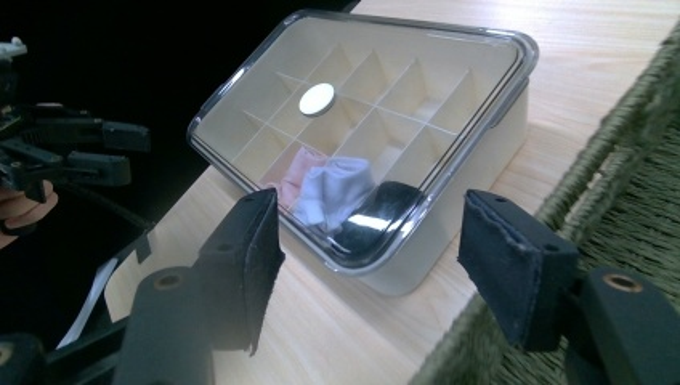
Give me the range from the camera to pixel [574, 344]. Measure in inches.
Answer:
2.6
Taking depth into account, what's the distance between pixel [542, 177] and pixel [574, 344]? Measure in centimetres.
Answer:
22.5
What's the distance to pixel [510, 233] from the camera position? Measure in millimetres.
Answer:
78
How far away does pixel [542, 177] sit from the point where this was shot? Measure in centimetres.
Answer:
26.1
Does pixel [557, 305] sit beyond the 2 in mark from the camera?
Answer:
Yes
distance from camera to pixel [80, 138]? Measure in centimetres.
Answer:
31.4
